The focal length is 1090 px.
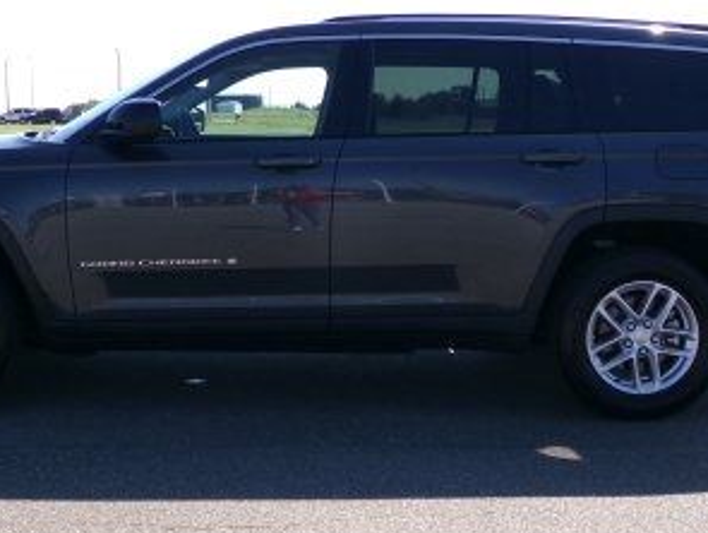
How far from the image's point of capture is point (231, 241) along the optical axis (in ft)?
17.6

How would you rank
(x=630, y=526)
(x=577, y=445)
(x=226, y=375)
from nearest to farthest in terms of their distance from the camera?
(x=630, y=526), (x=577, y=445), (x=226, y=375)

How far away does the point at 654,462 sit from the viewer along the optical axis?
502 cm

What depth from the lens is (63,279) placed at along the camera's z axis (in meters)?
5.41

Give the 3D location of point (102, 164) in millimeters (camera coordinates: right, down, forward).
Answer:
(-1248, -506, 5347)

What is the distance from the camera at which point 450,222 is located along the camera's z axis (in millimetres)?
5397

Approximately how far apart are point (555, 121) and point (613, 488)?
1841 mm

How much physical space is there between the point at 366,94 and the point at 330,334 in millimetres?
1221

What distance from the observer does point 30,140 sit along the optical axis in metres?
5.52

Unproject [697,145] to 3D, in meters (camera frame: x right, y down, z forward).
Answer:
(1.72, -0.61, 5.51)

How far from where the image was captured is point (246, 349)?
5.56 meters

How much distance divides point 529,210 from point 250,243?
1.38 meters

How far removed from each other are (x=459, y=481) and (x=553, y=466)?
482 mm

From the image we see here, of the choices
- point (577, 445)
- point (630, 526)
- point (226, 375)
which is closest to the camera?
point (630, 526)

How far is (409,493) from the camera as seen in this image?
15.0 feet

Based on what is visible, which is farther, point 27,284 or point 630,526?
point 27,284

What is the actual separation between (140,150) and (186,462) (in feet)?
5.05

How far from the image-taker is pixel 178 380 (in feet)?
20.7

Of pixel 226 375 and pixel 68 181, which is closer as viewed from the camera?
pixel 68 181

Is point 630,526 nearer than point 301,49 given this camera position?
Yes

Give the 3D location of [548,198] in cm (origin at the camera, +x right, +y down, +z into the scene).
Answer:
(96, -34, 540)

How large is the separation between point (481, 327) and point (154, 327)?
1.63 metres

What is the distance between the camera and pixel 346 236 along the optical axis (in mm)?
5384
